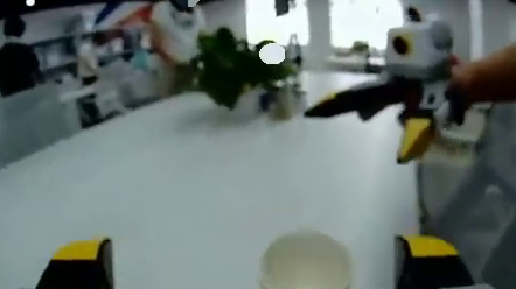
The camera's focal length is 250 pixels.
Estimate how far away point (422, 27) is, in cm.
21.0
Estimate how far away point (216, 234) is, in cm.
35.8
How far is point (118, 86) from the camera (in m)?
2.495
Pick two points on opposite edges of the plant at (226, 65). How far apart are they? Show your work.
Real span ≈ 25.5 cm
Endpoints: (195, 82), (261, 48)
Span in the image = √((261 − 195)² + (82 − 48)²) = 74 px
